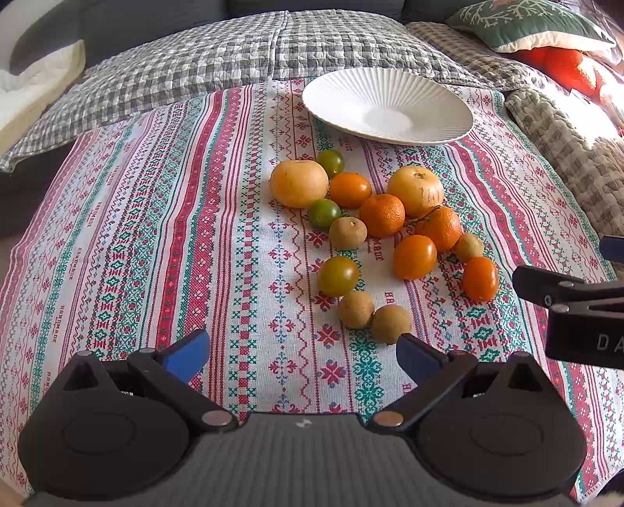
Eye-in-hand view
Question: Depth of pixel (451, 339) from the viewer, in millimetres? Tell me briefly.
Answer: The z-distance from the camera to pixel (451, 339) is 187 millimetres.

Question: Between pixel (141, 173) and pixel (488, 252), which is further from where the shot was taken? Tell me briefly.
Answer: Of the pair pixel (488, 252) and pixel (141, 173), the one farther out is pixel (141, 173).

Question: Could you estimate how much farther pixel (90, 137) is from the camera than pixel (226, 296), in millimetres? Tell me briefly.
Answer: The range offset of pixel (90, 137) beyond pixel (226, 296) is 186 millimetres.

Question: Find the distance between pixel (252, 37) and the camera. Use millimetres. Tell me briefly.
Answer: Pixel (252, 37) appears at a camera distance of 405 millimetres.

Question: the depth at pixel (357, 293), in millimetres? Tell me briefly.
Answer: The estimated depth of pixel (357, 293) from the camera is 193 millimetres.

